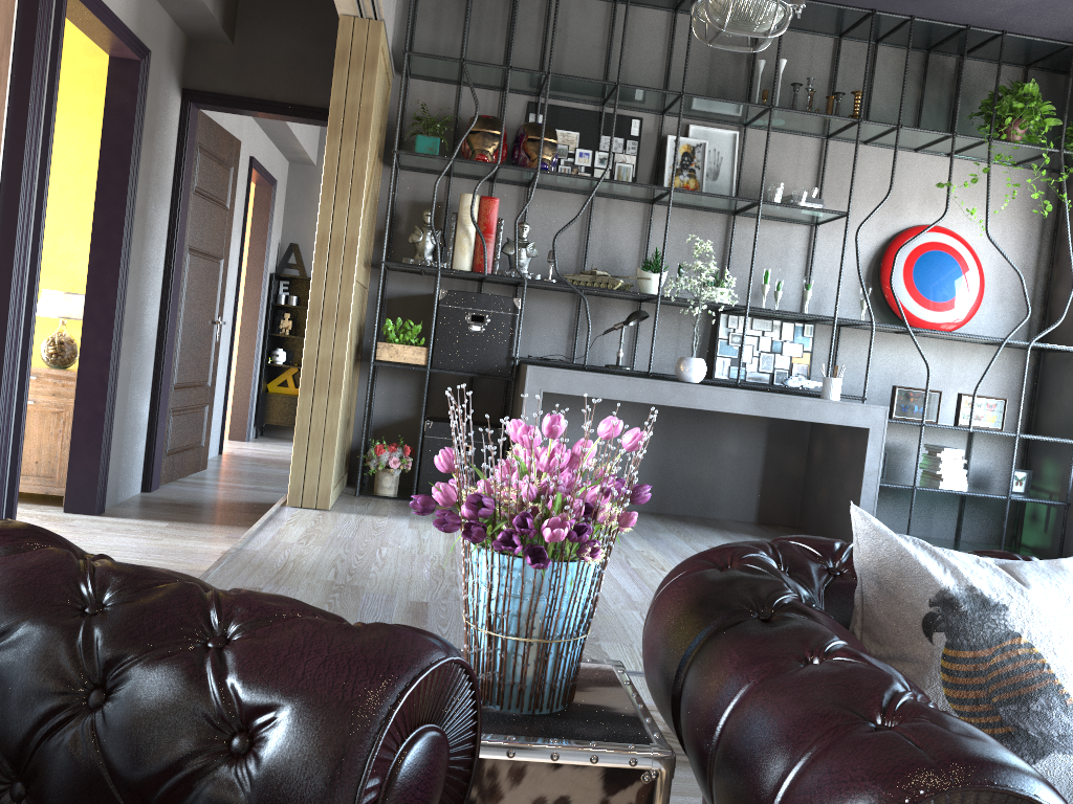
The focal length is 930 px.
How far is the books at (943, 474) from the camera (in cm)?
601.5
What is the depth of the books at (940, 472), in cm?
602.3
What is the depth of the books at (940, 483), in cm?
601.5
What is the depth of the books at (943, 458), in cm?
601.9
